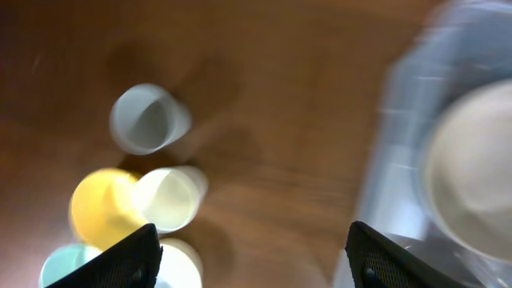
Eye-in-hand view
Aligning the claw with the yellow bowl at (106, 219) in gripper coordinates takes 9.2 inches to the left and 8.2 inches down.
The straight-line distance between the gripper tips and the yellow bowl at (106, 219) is 15.4 inches.
